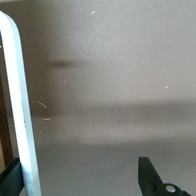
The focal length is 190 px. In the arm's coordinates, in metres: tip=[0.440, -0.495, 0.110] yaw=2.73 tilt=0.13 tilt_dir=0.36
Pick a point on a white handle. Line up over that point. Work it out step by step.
White handle: at (17, 95)
Going straight down, the gripper lands at: (95, 120)
Gap right in the picture ≈ -0.040 m
Gap up in the picture ≈ 0.066 m
Picture right, in the arm's axes = (cos(yaw), sin(yaw)) = (cos(2.73), sin(2.73)) = (-0.916, 0.400)
Picture up, in the arm's axes = (-sin(yaw), cos(yaw)) = (-0.400, -0.916)
Move = gap right × picture right + gap up × picture up = -0.040 × (-0.916, 0.400) + 0.066 × (-0.400, -0.916) = (0.010, -0.076) m
Goal = tip + move = (0.440, -0.495) + (0.010, -0.076) = (0.450, -0.571) m
Distance to move = √(0.010² + (-0.076)²) = 0.077 m
Lined up before moving (within 0.02 m)? 0.077 ≥ 0.02, so no
